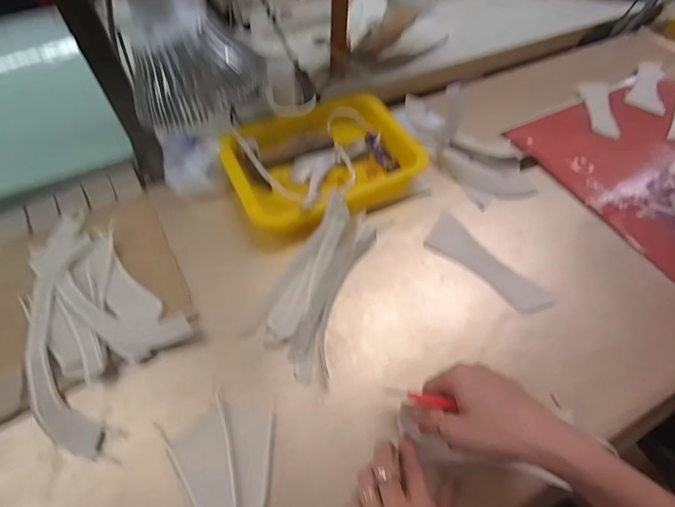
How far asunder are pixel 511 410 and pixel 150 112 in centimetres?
33.2

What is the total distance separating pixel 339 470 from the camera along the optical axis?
1.088 ft

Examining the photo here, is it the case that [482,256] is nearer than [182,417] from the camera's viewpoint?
No

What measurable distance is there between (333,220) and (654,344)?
37.0 cm

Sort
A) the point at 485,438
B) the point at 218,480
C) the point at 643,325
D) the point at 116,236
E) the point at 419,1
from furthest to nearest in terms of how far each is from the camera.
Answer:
the point at 419,1 > the point at 116,236 > the point at 643,325 > the point at 218,480 > the point at 485,438

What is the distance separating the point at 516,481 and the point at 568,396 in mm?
100

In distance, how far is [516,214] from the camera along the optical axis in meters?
0.49

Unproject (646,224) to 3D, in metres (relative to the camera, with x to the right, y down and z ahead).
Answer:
(0.401, -0.037, 0.481)

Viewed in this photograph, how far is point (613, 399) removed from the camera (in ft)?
1.18

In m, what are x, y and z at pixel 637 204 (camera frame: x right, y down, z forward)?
(0.405, -0.066, 0.500)

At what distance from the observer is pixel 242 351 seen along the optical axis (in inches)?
15.39

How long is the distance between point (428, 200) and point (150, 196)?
1.235ft

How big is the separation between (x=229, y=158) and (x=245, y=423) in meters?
0.33

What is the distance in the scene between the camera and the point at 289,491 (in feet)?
1.06

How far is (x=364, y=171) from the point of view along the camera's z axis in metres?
0.54

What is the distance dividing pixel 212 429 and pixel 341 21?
550 millimetres

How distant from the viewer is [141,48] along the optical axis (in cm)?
22.1

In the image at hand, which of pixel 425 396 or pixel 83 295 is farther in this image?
pixel 83 295

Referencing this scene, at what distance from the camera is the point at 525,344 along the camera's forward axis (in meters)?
0.39

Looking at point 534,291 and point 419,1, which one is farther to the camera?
point 419,1

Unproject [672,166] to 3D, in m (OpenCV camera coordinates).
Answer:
(0.484, -0.126, 0.535)

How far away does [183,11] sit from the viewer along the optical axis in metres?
0.21

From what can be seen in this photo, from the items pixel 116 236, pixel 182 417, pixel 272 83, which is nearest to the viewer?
pixel 182 417
